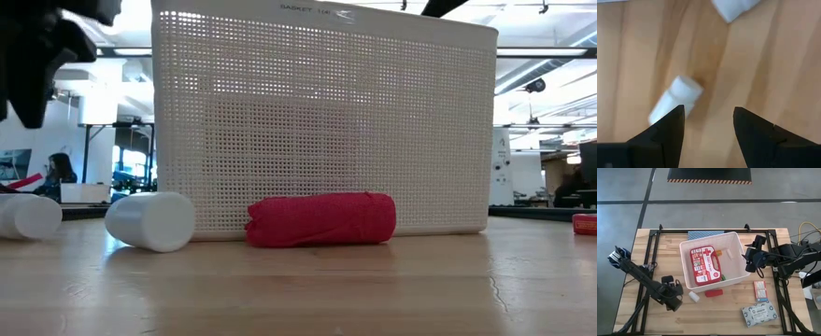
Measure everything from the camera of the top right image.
Distance from the fingertips to the white roll located at column 676, row 97: 72 mm.
